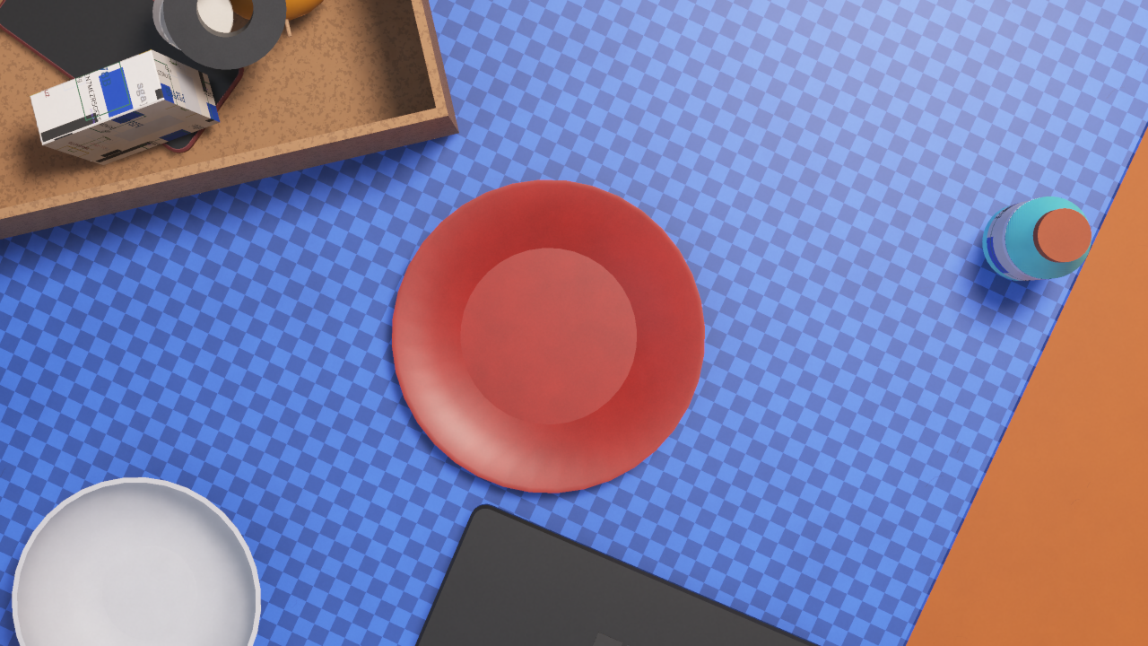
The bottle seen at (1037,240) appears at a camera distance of 1.25 meters.
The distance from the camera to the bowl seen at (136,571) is 1.37 meters.
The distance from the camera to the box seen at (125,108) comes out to 1.28 meters.
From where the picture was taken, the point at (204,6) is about 1.29 meters away.
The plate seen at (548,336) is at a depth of 1.37 meters.
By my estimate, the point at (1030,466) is 2.11 meters from the camera.
